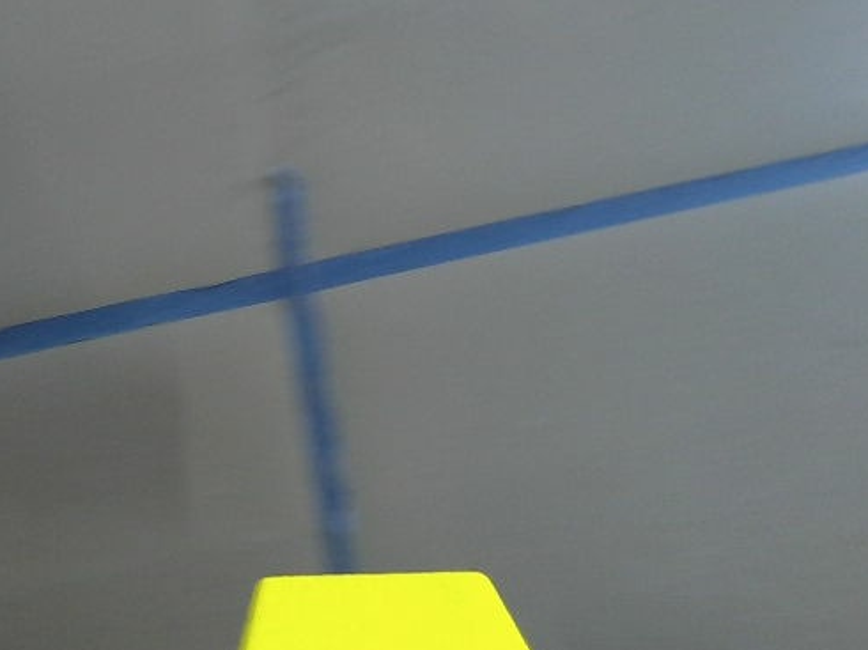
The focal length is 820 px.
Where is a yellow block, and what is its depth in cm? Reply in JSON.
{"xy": [395, 629], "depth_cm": 14.3}
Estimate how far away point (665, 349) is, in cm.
32.3
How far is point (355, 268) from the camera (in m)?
0.31
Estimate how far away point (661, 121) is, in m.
0.33
